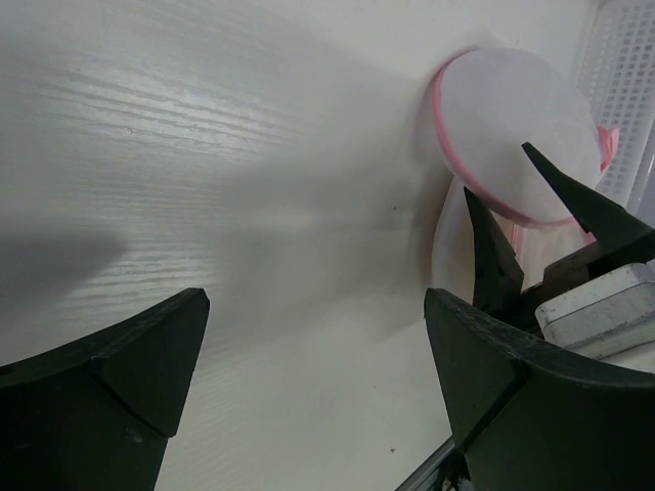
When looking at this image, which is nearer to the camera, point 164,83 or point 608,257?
point 164,83

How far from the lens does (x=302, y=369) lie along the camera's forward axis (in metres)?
0.266

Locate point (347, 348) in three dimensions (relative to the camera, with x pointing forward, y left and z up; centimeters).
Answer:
(30.1, -1.3, -7.3)

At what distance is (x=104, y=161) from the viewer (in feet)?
0.469

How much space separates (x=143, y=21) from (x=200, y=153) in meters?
0.051

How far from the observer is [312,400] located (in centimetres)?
28.5

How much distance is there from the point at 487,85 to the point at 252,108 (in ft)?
0.624

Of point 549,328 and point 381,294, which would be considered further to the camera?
point 381,294

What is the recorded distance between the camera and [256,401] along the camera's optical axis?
23.9 cm

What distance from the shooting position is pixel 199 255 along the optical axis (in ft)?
0.600

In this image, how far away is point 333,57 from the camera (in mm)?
211

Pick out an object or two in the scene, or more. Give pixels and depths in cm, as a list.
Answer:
- bag (522, 128): 28.3 cm

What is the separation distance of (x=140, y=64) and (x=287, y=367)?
183mm

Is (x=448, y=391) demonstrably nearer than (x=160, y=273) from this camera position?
Yes

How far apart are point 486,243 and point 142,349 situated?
208mm

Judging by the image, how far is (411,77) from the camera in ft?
0.883

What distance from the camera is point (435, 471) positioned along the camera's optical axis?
1.811ft

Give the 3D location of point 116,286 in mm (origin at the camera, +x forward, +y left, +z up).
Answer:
(158, 85, -14)
